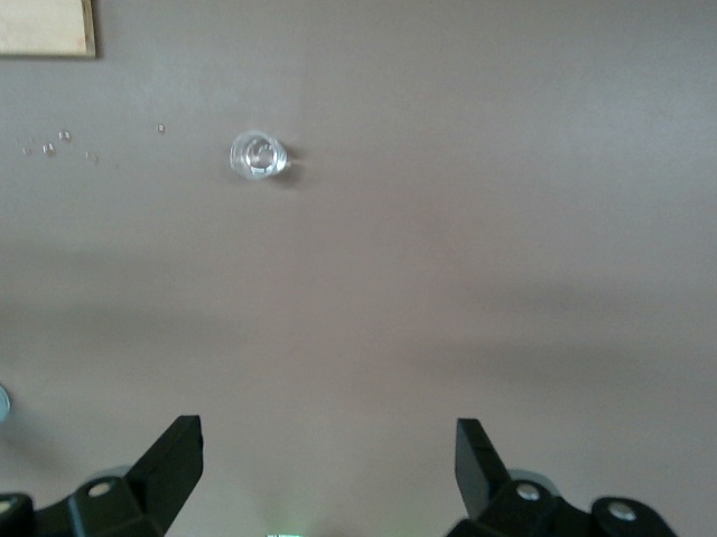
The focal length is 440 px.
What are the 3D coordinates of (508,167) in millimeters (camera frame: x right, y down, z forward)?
(166, -117, 491)

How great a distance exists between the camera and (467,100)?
1.564ft

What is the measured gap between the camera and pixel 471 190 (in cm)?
49.9

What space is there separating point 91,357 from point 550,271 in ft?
1.98

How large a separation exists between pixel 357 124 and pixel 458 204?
147 mm

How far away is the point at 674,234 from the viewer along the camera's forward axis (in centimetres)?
49.5

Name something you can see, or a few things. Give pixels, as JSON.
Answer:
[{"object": "glass", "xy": [258, 157]}]

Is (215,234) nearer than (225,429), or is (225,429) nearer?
(215,234)

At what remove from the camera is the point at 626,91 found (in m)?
0.46

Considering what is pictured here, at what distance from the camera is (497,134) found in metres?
0.48

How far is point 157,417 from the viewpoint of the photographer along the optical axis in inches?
23.33

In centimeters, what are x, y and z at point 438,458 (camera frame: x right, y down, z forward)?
(10.4, 25.3, 58.2)

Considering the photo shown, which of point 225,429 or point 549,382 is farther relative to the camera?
point 225,429

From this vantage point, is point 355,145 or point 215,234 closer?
point 355,145

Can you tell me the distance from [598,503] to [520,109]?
1.505ft

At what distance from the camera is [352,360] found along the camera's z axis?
21.90 inches

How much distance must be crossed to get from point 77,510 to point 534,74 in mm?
521

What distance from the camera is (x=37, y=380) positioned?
0.59 meters
